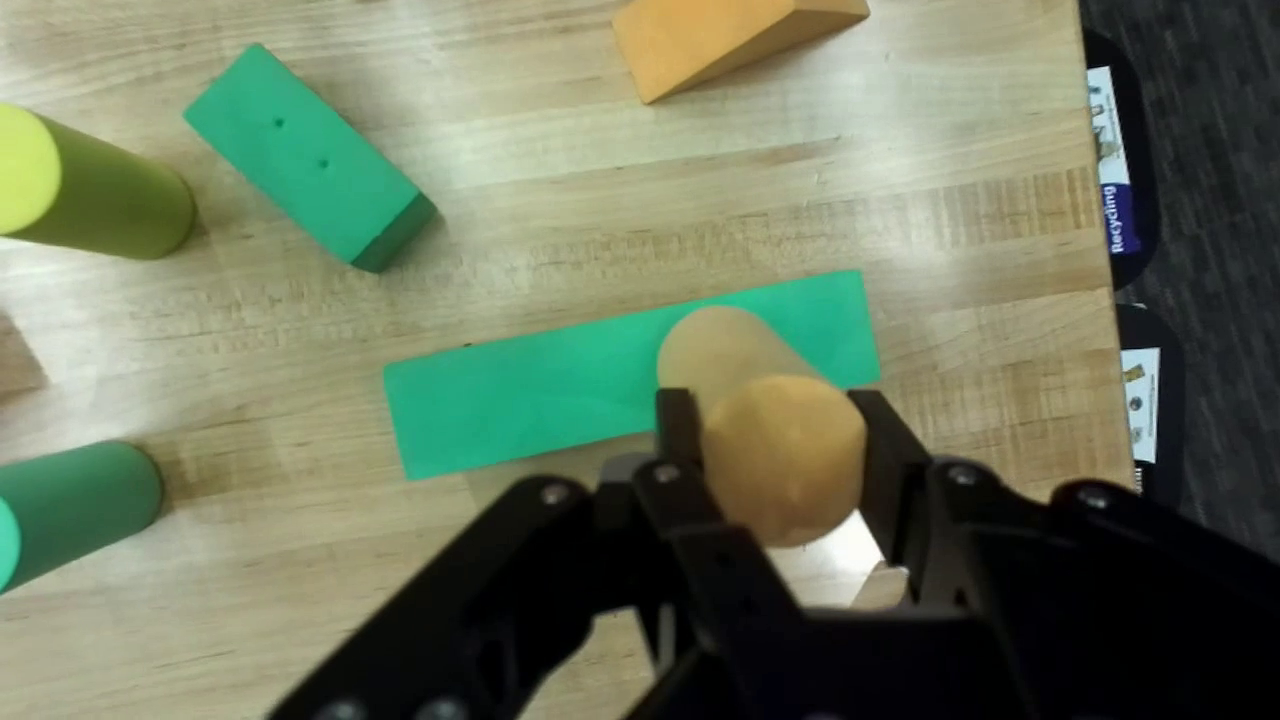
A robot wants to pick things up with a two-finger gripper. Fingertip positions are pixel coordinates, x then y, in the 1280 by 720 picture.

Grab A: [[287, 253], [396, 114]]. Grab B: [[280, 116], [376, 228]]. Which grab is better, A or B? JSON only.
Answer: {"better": "A", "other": "too_narrow"}

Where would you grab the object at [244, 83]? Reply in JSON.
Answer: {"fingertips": [[275, 231], [383, 116]]}

